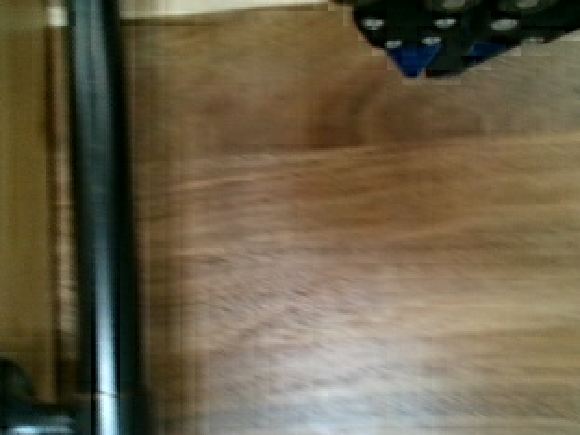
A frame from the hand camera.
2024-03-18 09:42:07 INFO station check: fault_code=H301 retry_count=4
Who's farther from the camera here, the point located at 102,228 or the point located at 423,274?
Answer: The point located at 423,274
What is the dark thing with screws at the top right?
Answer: Part of the robot's gripper
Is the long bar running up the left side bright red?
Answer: No, it's black.
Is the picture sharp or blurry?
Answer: It is blurry, with the wood grain looking smeared.
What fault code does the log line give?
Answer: H301
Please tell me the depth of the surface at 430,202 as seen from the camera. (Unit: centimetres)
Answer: About 25.5 cm
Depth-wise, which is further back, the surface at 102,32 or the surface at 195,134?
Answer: The surface at 195,134
